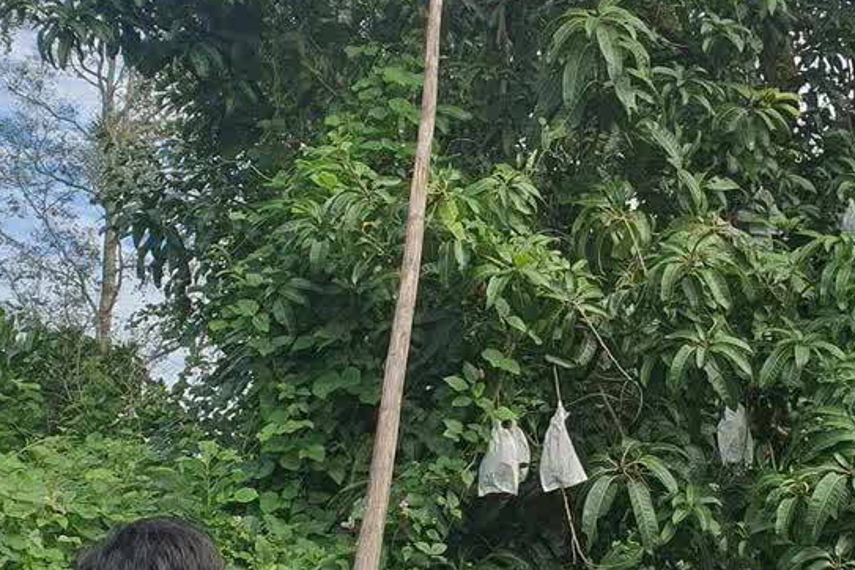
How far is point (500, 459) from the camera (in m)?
3.934
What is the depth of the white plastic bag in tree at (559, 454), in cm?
399.0
